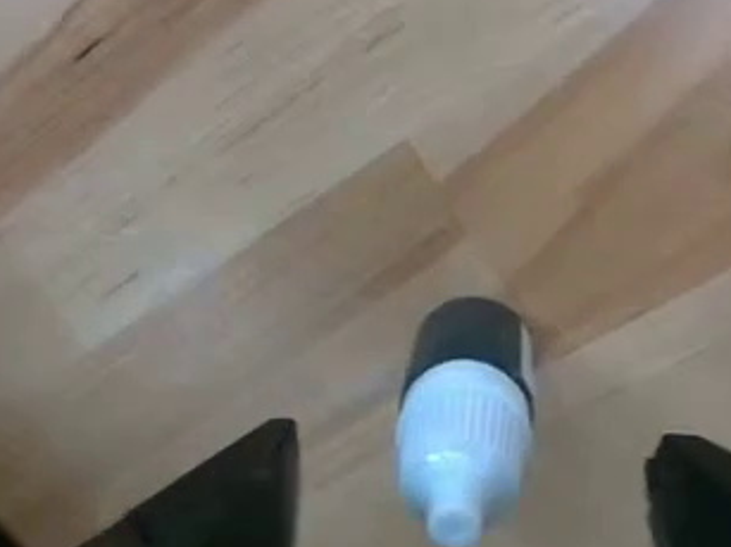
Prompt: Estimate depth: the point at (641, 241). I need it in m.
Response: Approx. 0.117 m

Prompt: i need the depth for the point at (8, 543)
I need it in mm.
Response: Approx. 161 mm

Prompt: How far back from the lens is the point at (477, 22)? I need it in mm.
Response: Approx. 114 mm

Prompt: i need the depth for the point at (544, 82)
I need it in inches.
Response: Approx. 4.5 in

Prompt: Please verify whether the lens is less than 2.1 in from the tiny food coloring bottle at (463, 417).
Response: No

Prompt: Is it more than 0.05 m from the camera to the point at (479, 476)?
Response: Yes

